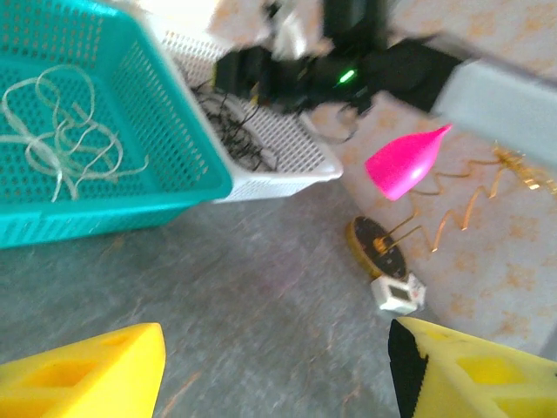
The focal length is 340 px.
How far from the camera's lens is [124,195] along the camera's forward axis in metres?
0.427

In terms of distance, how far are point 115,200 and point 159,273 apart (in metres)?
0.130

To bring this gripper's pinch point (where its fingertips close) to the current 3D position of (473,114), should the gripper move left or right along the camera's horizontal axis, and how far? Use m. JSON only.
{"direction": "right", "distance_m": 0.172}

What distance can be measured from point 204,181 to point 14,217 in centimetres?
20.2

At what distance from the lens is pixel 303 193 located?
68.3 cm

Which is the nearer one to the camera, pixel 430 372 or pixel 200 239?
pixel 430 372

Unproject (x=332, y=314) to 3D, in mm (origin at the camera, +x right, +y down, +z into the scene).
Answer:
(87, 159, 517)

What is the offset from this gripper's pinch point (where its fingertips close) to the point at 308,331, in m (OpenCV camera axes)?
(0.046, 0.132, 0.376)

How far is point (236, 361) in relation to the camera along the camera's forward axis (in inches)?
14.99

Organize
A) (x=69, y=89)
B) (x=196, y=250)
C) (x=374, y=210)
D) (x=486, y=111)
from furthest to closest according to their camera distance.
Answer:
(x=374, y=210)
(x=69, y=89)
(x=196, y=250)
(x=486, y=111)

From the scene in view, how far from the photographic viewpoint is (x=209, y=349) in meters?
0.371

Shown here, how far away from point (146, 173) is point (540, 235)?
68.2cm

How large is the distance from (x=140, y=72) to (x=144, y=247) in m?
0.260

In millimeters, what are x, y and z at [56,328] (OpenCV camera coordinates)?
(-193, 105, 300)

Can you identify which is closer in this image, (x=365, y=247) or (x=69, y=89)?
(x=69, y=89)

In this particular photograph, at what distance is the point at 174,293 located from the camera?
0.388m

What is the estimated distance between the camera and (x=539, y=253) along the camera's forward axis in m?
0.620

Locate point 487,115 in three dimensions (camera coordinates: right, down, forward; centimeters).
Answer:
(18.3, -8.1, 29.0)

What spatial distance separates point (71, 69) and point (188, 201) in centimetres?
33.3

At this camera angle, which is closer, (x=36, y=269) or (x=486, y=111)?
(x=486, y=111)

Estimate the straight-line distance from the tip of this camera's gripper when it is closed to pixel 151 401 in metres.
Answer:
0.035

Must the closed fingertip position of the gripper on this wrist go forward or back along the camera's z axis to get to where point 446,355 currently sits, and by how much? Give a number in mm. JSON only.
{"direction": "back", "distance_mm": 25}

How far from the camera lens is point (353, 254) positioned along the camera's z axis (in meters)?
0.651

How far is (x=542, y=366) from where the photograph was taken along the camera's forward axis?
0.064m

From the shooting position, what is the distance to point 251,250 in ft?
1.651

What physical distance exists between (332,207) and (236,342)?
0.394 metres

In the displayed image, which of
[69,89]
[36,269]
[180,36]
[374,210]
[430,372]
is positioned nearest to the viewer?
[430,372]
